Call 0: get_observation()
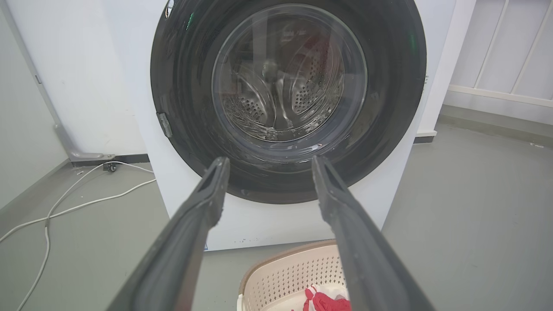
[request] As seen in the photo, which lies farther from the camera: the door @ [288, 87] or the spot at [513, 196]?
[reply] spot at [513, 196]
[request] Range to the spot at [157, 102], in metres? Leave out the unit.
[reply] 0.371
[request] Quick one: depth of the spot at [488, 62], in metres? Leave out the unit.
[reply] 1.358
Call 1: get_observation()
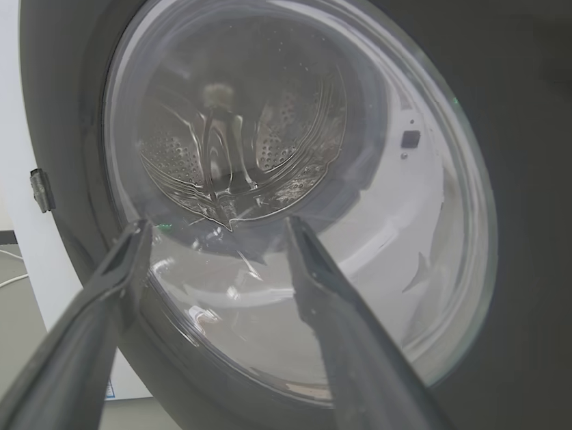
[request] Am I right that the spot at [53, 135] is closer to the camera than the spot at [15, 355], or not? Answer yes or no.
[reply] Yes
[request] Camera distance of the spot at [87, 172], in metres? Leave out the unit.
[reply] 0.336
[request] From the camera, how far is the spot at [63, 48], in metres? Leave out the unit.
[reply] 0.275
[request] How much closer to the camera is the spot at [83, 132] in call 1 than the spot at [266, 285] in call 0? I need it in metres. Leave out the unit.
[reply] 0.167
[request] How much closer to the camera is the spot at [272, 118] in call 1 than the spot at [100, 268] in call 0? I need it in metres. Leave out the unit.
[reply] 0.158
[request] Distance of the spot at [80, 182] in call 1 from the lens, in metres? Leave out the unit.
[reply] 0.336
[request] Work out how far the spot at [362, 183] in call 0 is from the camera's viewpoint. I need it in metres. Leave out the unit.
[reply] 0.547
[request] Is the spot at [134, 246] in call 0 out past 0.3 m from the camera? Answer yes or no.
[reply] Yes
